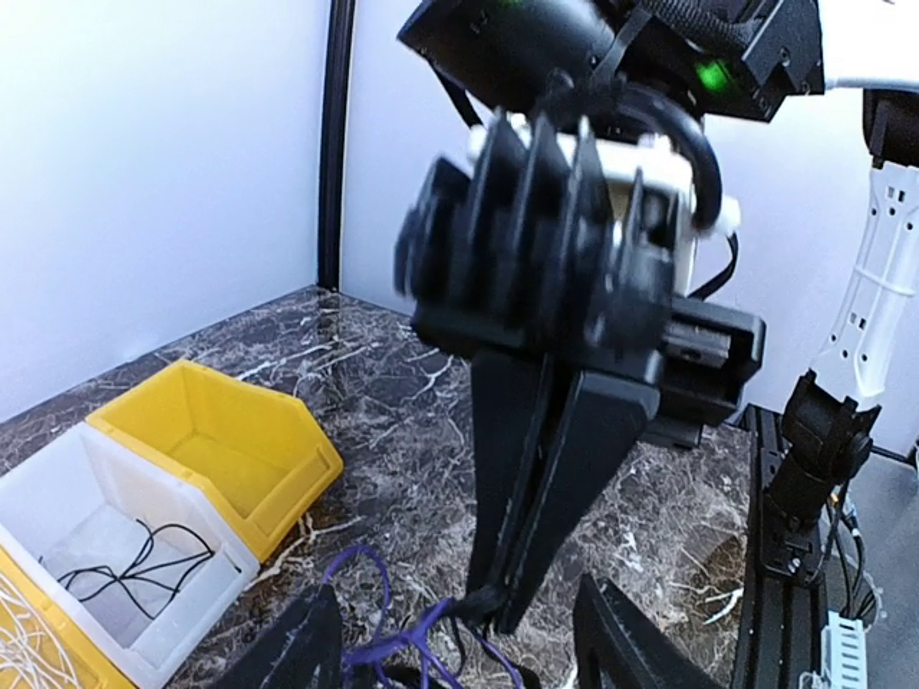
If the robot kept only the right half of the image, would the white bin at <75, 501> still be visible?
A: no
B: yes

A

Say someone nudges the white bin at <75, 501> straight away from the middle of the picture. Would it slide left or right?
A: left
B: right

A

